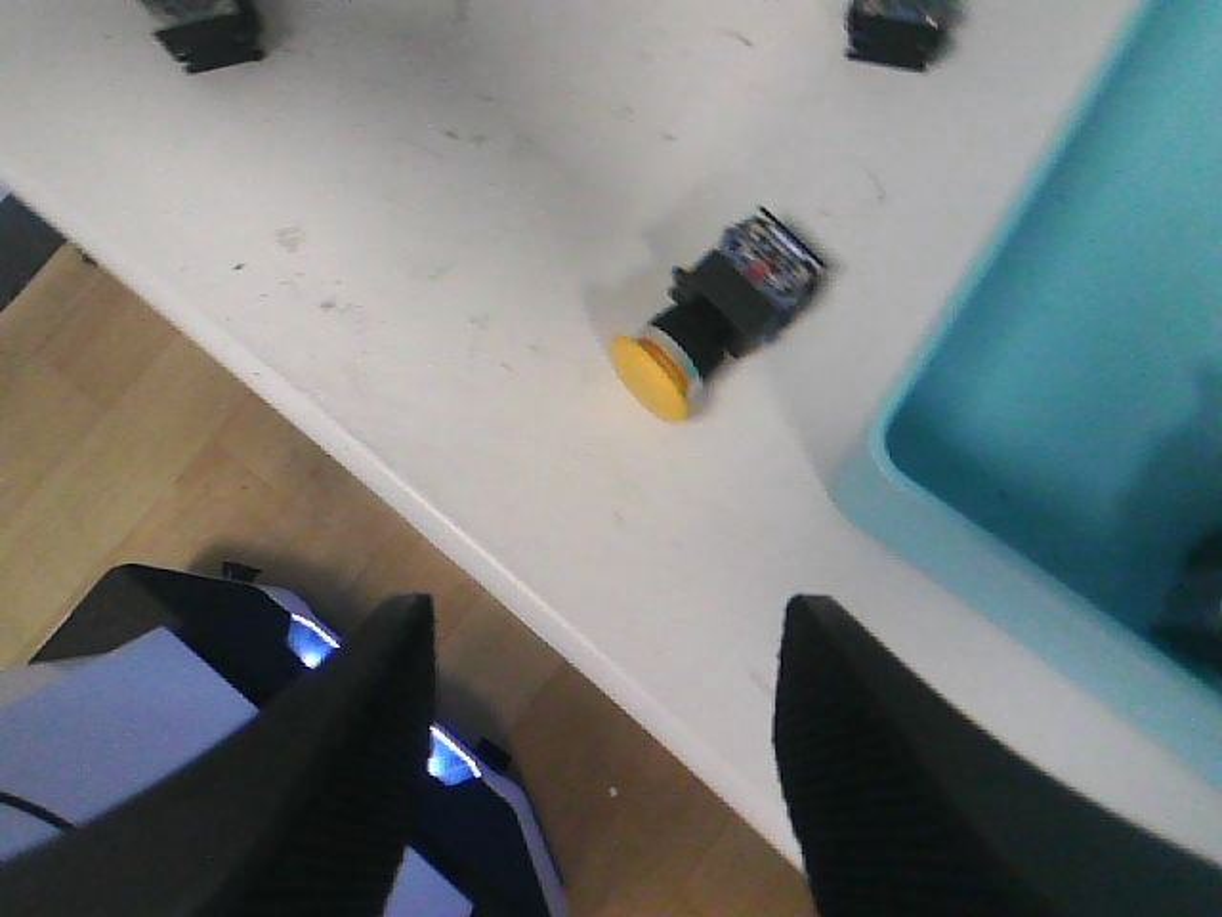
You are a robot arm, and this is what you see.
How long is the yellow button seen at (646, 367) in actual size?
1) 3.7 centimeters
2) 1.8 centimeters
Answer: 1
